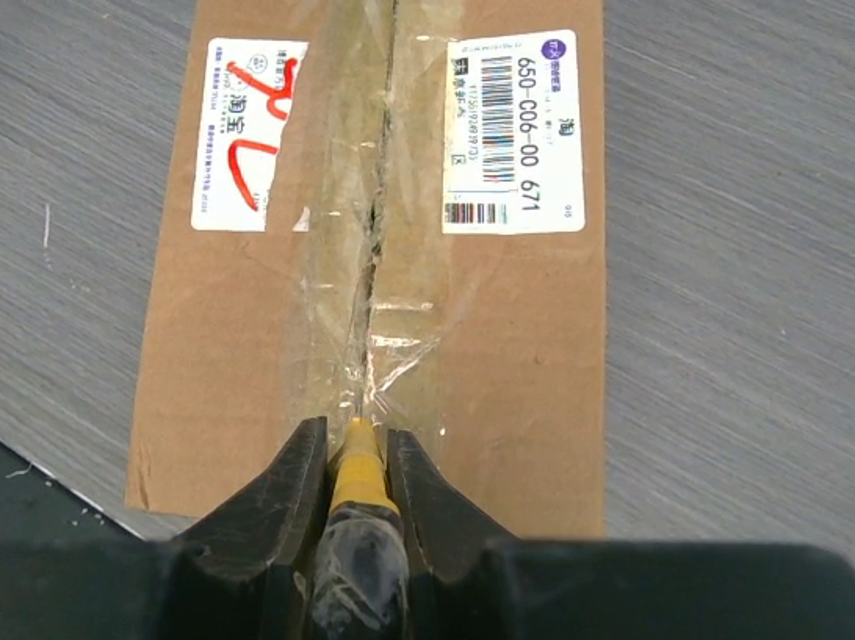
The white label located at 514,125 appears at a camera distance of 20.7 cm.
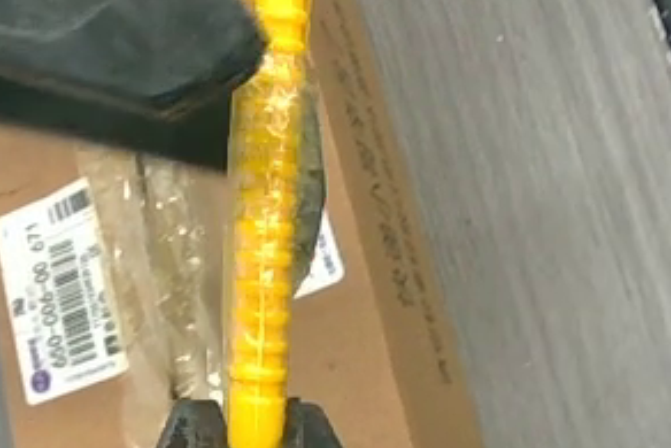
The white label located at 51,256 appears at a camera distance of 33.5 cm.
